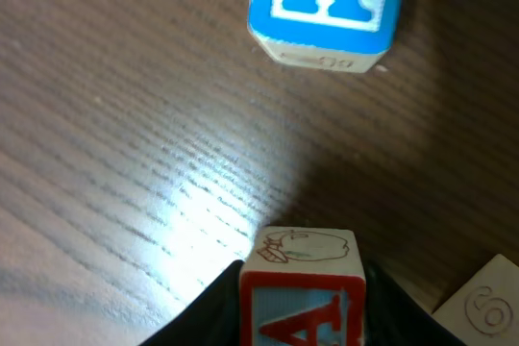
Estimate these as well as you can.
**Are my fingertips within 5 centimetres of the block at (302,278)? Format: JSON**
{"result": true}

